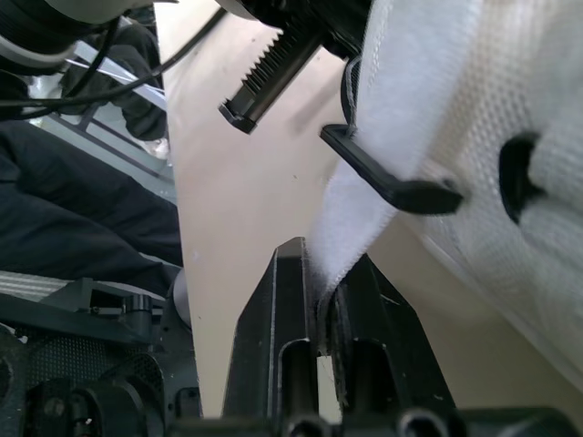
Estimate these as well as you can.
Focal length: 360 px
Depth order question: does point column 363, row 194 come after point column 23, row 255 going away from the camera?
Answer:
No.
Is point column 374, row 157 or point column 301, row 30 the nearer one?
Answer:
point column 374, row 157
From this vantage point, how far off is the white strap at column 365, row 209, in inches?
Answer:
2.6
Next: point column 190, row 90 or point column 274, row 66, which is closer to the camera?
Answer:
point column 274, row 66
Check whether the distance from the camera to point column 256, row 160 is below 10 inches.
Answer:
Yes.
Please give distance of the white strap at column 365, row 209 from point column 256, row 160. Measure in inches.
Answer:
4.7
